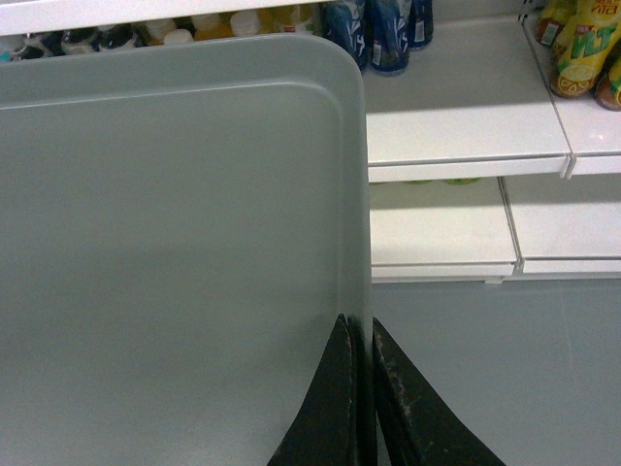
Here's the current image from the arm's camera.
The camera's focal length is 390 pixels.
**what is distance of the surface at [79, 48] to the camera**
0.653 meters

**what is distance of the surface at [49, 141] to the camera**
0.159 meters

**what is distance of the surface at [557, 122] to the camera**
0.620 meters

**what is distance of the surface at [185, 305] to the camera**
0.115 meters

**what is distance of the surface at [322, 306] to the camera**
0.110 meters

